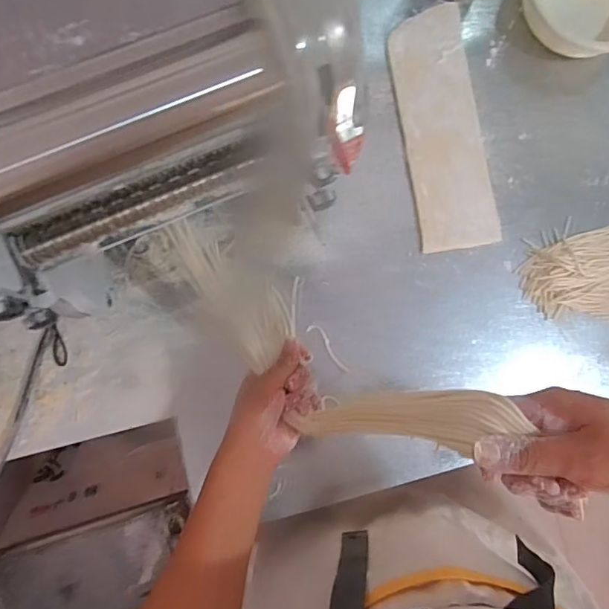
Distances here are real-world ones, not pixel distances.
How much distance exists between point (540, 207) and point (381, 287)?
0.259 metres

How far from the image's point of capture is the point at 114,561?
2.856ft

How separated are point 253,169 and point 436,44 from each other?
0.399 m

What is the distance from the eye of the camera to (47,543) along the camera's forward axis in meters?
0.865

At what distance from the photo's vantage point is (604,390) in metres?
0.666

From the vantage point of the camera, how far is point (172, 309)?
638mm

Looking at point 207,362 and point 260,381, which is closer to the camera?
point 260,381

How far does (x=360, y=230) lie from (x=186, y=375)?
11.51 inches

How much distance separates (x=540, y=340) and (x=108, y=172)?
22.37 inches

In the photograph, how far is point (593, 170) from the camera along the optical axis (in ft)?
2.324

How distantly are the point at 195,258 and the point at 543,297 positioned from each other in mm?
468

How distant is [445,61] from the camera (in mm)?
700

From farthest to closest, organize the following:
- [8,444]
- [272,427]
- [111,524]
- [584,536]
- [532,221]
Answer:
[584,536] → [111,524] → [532,221] → [8,444] → [272,427]

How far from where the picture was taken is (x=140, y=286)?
0.640 meters

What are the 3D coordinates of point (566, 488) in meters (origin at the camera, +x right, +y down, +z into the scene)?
(0.179, 0.126, 0.322)

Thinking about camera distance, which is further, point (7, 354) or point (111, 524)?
point (111, 524)

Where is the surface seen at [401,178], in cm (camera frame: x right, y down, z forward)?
(13.3, -16.9, 68.0)

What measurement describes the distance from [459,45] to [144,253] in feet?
1.693

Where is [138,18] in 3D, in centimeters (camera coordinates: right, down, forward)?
(-11.0, -19.1, 35.2)

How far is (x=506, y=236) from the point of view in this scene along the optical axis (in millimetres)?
673

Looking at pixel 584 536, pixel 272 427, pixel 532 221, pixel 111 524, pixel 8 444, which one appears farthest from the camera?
pixel 584 536

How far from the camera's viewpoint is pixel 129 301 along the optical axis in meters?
0.638

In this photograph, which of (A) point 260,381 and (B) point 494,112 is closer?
(A) point 260,381
